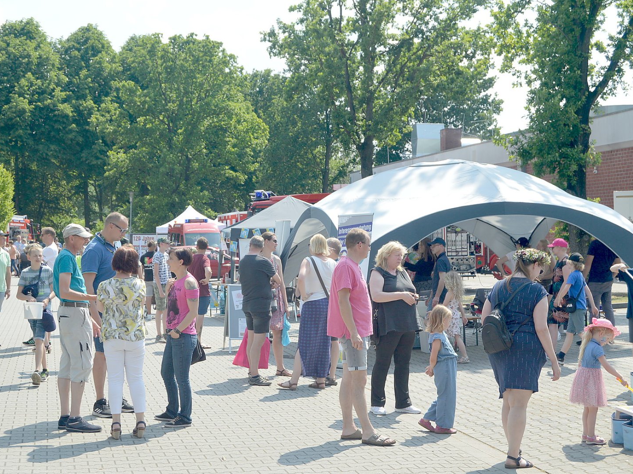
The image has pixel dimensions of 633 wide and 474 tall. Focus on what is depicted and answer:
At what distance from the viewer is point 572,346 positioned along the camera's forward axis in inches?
473

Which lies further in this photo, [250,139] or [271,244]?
[250,139]

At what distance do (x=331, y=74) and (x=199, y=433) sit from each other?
25.6 m

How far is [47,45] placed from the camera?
174 ft

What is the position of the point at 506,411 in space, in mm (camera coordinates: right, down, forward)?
(1563, 1440, 5904)

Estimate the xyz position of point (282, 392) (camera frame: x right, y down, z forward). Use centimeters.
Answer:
(-41, 191, 884)

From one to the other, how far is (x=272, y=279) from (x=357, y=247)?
3313 millimetres

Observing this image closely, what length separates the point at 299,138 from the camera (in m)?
52.7

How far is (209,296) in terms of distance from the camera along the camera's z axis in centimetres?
1216

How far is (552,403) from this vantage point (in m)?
7.98

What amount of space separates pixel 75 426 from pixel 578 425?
484 centimetres

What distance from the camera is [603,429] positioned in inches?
270

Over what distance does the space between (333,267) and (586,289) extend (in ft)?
13.1

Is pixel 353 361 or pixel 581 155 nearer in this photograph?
pixel 353 361

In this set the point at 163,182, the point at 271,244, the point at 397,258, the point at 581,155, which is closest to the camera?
the point at 397,258

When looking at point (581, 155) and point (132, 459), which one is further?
point (581, 155)

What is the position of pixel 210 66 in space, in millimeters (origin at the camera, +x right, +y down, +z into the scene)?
(-7128, -11514, 48448)

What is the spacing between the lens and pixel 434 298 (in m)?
10.9

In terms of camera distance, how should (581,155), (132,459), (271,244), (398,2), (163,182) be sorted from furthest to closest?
(163,182), (398,2), (581,155), (271,244), (132,459)

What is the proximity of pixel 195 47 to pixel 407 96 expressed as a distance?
72.1ft

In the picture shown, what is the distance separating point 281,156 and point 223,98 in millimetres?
6271

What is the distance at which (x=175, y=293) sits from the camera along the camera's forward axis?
22.8 ft

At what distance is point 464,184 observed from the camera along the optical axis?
492 inches
